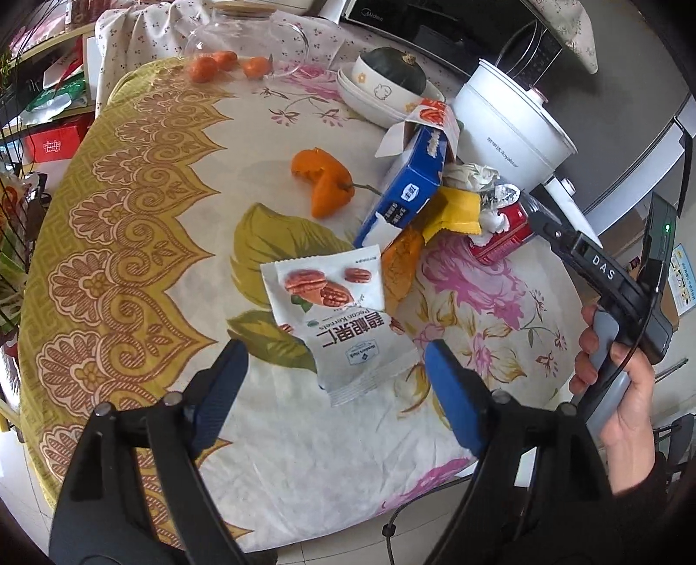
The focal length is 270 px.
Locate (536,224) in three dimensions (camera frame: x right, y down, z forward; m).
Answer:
(0.173, -0.043, 0.181)

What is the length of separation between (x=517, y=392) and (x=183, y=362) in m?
0.29

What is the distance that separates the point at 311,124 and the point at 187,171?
16.5 cm

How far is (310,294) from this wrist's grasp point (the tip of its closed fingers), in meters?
0.05

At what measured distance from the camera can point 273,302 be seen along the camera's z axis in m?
0.16

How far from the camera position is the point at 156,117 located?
0.21m

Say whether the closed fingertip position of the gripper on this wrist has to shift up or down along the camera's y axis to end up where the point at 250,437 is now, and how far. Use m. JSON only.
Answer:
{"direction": "down", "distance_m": 0.057}

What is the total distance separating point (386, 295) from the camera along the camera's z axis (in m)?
0.19

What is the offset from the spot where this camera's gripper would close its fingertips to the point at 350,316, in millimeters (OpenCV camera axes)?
(9, -8, 36)

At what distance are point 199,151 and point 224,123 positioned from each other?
58 millimetres

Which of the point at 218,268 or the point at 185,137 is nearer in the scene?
the point at 218,268

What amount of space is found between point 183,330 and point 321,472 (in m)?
0.12

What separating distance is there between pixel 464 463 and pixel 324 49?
2.006 ft

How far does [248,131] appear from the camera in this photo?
0.796 ft

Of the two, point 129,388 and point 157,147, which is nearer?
point 129,388

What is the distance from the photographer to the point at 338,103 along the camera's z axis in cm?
34.2

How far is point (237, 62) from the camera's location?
291mm

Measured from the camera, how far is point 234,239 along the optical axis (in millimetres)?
180

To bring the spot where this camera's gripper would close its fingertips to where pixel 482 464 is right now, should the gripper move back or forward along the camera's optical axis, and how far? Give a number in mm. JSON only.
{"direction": "back", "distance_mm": 84}

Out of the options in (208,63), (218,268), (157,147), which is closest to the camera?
(218,268)

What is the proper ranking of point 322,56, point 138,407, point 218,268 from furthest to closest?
point 322,56, point 218,268, point 138,407

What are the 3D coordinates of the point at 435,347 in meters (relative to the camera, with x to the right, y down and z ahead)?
(0.042, 0.031, 0.104)

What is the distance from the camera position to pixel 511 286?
28.1 cm

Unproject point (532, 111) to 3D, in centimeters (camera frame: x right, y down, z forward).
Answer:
(27.4, -22.6, 24.5)

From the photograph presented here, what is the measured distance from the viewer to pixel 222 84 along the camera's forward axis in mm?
275

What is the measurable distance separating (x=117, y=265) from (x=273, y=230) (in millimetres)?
120

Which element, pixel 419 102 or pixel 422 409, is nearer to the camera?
pixel 422 409
